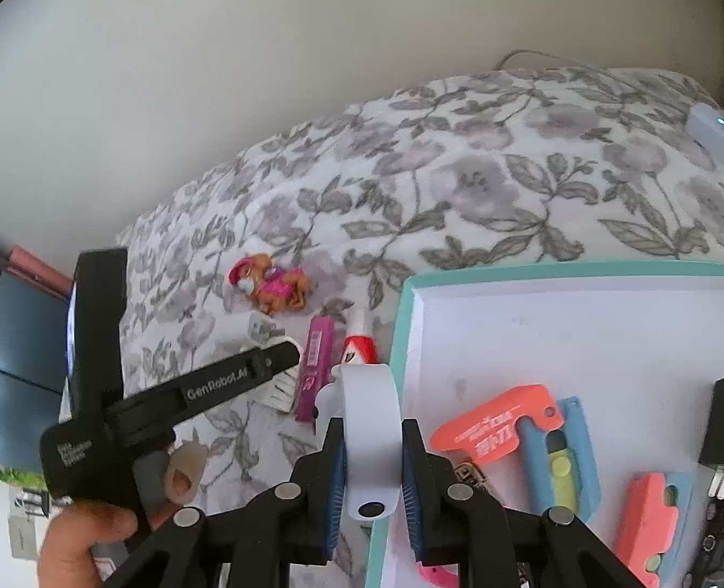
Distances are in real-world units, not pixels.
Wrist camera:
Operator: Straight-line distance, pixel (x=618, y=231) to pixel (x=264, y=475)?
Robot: About 32.5 cm.
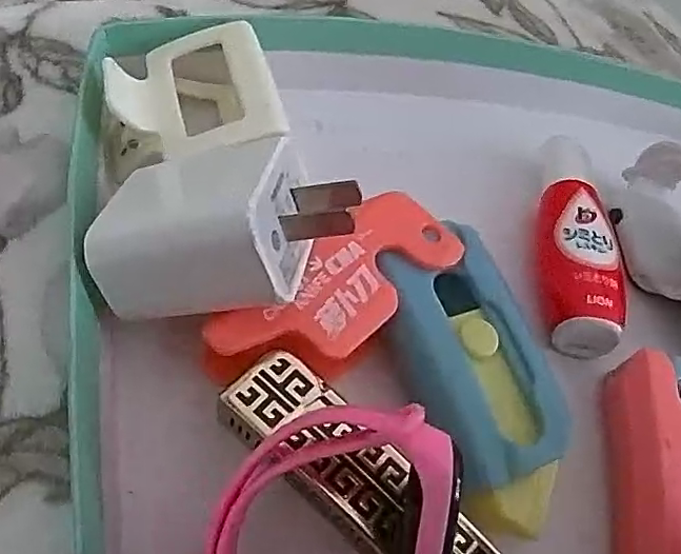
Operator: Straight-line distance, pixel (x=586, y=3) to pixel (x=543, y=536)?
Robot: About 28.1 cm.
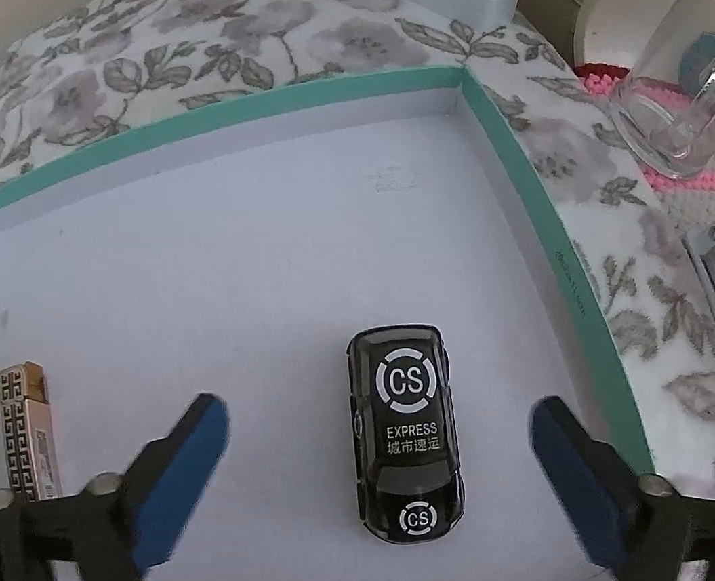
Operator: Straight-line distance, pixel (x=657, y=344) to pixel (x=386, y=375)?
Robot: About 12.9 cm.
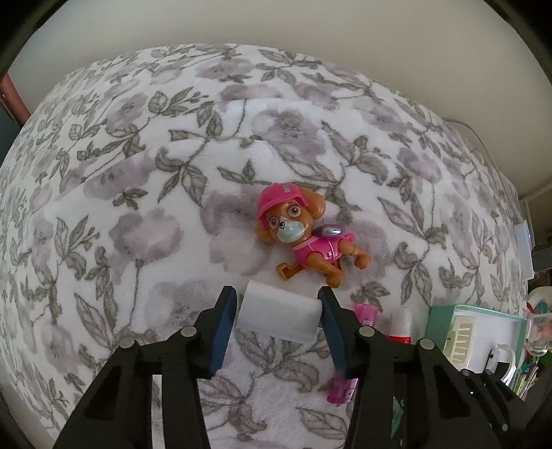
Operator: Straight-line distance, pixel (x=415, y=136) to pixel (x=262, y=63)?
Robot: About 22.6 cm.
